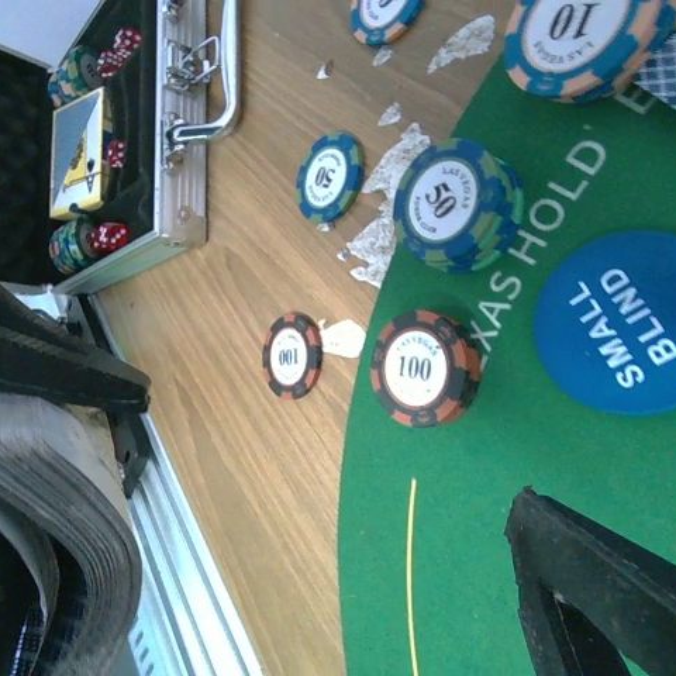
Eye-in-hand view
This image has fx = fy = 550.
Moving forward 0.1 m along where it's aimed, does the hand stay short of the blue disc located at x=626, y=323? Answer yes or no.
no
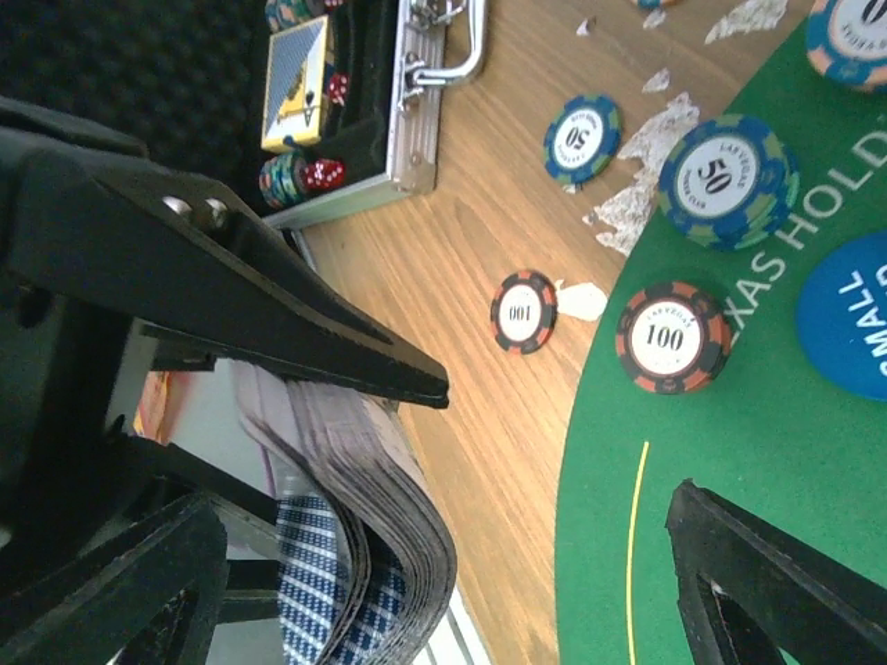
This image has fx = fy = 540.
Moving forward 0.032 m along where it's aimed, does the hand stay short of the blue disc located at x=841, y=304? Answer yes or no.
yes
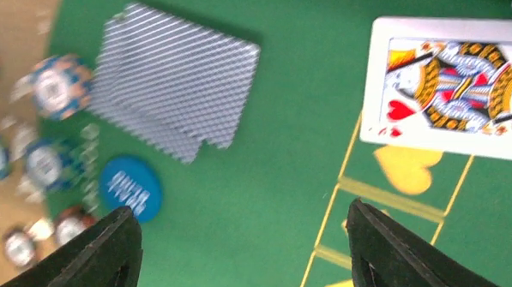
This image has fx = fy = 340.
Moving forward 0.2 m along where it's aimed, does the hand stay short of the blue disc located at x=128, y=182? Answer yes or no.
no
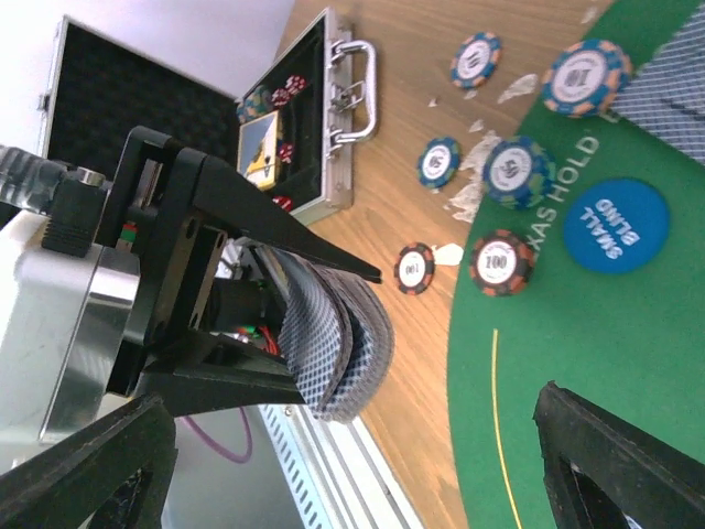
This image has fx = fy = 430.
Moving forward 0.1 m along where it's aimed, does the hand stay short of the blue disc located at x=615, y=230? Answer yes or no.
yes
